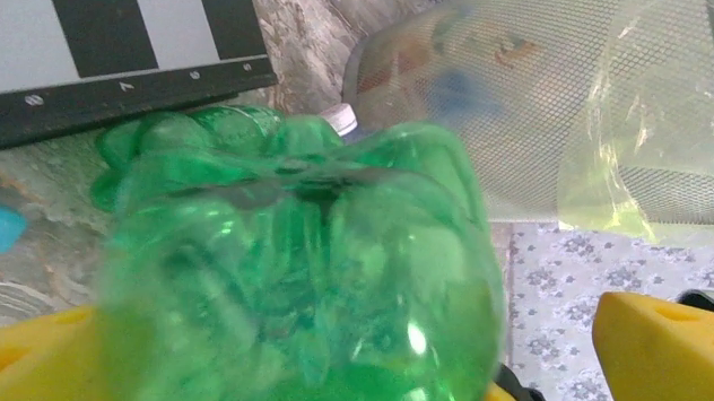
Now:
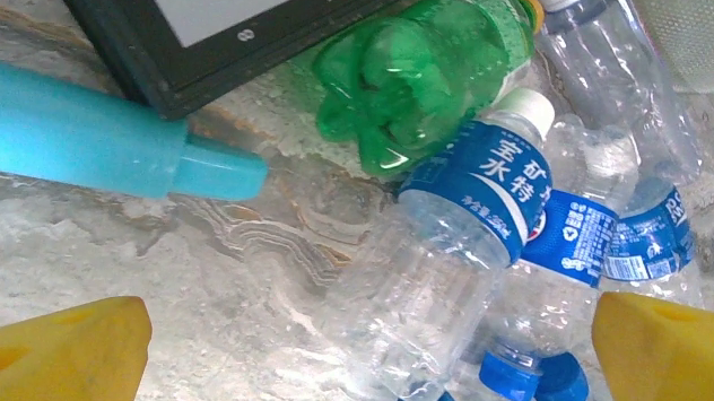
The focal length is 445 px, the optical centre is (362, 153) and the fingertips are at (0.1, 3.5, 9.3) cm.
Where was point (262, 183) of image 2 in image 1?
[15, 239]
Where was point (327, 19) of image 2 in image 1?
[117, 103]
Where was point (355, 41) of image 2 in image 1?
[140, 125]
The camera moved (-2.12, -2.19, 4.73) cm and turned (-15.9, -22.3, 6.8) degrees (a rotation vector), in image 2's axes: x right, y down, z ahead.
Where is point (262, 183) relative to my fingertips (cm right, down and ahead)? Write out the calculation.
Match in image 1: (15, 239)
Lens distortion: small
Corrected for the turn = (15, 239) rotated by (15.9, 22.3, -6.8) degrees = (245, 133)
Disparity in y = 133 − 183 = -50 px
Pixels from centre = 133 − 153 = -20 px
Depth = (focal length × move down − pixels from centre × move ahead) ÷ disparity = (445 × (-2.19) − (-20) × 4.73) ÷ (-50) = (-974.55 − (-94.6)) ÷ (-50) = -879.95 ÷ (-50) = 17.6 cm
Right of the camera = (x − centre x) × depth ÷ focal length = (262 − 362) × 17.6 ÷ 445 = -4.0 cm
Down from the camera = (y − centre y) × depth ÷ focal length = (183 − 153) × 17.6 ÷ 445 = 1.2 cm
Offset = (right, down, depth) − fingertips = (-4.0, 1.2, 17.6) − (0.1, 3.5, 9.3) = (-4.1, -2.3, 8.3) cm
Between the fingers? no
